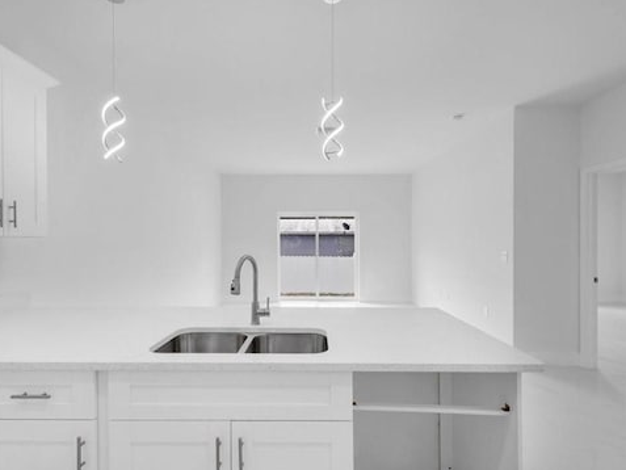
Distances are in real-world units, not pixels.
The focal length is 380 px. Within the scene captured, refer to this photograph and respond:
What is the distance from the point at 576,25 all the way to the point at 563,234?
2.14 metres

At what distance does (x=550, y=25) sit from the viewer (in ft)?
7.64

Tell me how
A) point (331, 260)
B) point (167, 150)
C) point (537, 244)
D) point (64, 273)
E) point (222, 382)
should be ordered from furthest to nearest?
point (331, 260) → point (167, 150) → point (537, 244) → point (64, 273) → point (222, 382)

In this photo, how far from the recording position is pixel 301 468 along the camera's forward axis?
4.40 feet

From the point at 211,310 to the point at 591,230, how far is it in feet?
12.0

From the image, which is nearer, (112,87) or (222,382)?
(222,382)

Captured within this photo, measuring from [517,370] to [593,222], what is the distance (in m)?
3.24

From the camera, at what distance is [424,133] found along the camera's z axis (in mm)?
4716

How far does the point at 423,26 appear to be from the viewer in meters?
2.30

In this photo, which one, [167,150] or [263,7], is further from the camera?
[167,150]

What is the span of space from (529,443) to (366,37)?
281cm

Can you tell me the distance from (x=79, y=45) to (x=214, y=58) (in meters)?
0.84

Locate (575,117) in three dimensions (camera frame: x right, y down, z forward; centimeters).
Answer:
(263, -117, 392)

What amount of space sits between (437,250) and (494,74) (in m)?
3.41

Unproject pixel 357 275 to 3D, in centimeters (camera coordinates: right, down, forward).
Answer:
(87, 79, 749)

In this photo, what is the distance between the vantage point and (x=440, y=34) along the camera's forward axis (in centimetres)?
239

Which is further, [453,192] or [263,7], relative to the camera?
[453,192]

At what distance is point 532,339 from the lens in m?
3.80

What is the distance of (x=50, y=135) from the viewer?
9.04 ft

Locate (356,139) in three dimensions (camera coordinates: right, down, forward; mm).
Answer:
(547, -1204, 4917)

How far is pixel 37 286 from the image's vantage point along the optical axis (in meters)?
2.61

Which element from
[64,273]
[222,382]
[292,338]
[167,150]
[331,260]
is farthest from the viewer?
[331,260]

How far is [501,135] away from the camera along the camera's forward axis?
4132 mm
